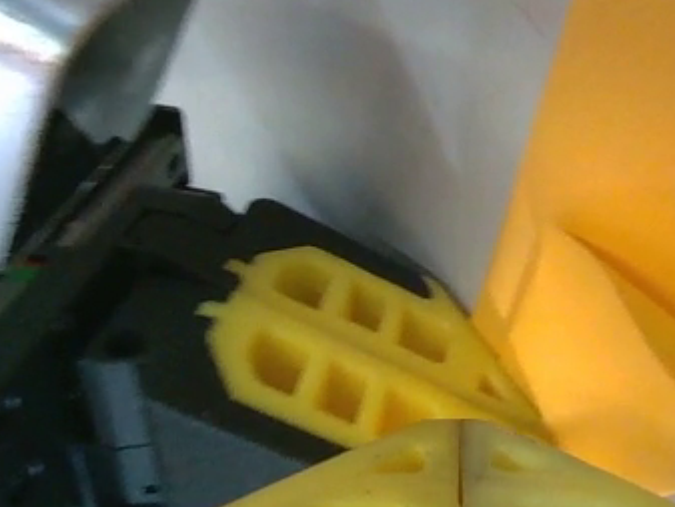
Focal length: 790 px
In camera coordinates, point (x=153, y=409) has a depth of 121 mm.
The estimated depth of point (x=537, y=283) from the camera is 130 mm.
The distance from the camera to point (x=61, y=85) comes out to 102 mm.
The camera sees point (x=659, y=209) at a depth of 108 mm.
